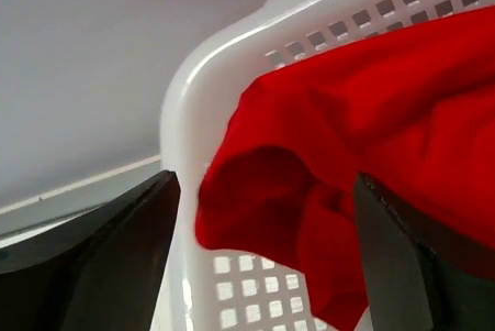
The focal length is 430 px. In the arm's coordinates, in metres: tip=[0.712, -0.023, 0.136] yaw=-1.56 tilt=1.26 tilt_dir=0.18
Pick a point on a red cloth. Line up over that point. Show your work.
Red cloth: pixel (492, 114)
Spot straight below the gripper: (318, 203)
Offset right in the picture ~ 0.073 m
Offset up in the picture ~ 0.028 m
Picture right, in the arm's axes = (cos(yaw), sin(yaw)) = (cos(-1.56), sin(-1.56)) = (0.011, -1.000)
Picture up, in the arm's axes = (-sin(yaw), cos(yaw)) = (1.000, 0.011)
Move = offset right * picture right + offset up * picture up = 0.073 * (0.011, -1.000) + 0.028 * (1.000, 0.011) = (0.029, -0.073) m
Target = tip + move = (0.712, -0.023) + (0.029, -0.073) = (0.741, -0.096) m
Length of the move = sqrt(0.029**2 + (-0.073)**2) = 0.079 m
Lined up before moving (within 0.02 m)? 0.079 >= 0.02, so no
